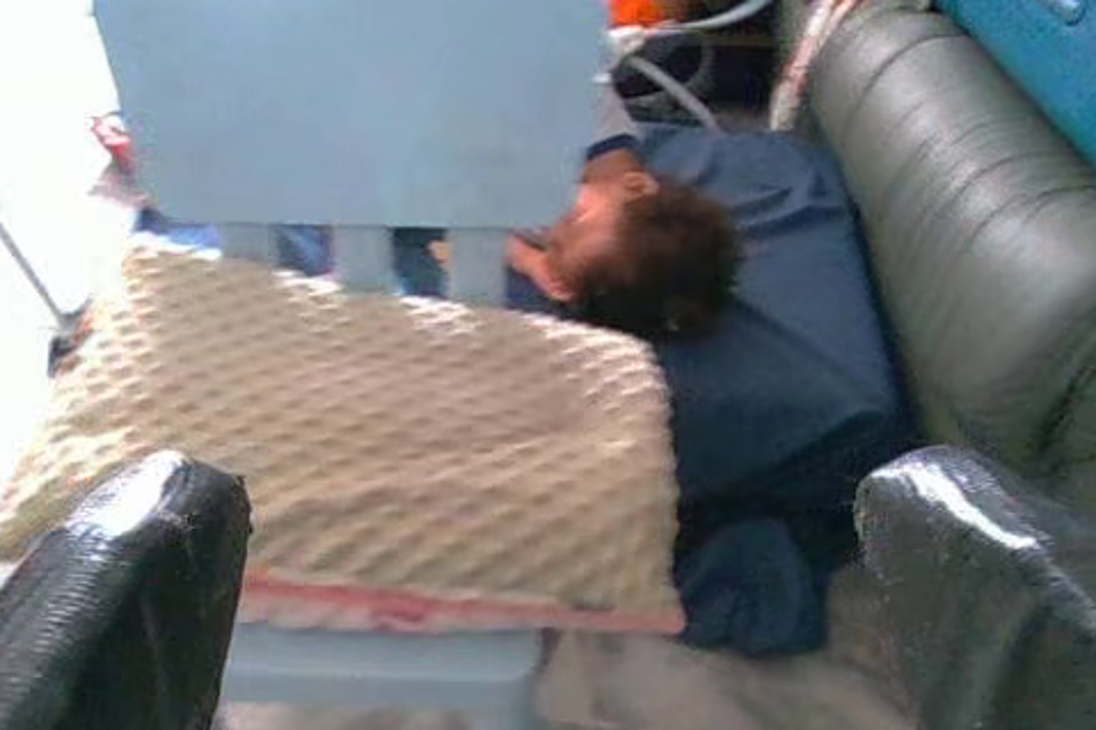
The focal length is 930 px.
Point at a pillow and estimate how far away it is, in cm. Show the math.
Location: (454, 463)
Opposite edges: (51, 403), (674, 519)
Size in the image = √((674 - 51)² + (519 - 403)²) = 634 px
Physical size ≈ 41.2 cm
Depth = focal length × physical size / size in the image = 930 × 41.2 / 634 = 60.4 cm
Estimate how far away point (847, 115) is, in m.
1.130
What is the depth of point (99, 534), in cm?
7.6
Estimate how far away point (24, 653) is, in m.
0.065
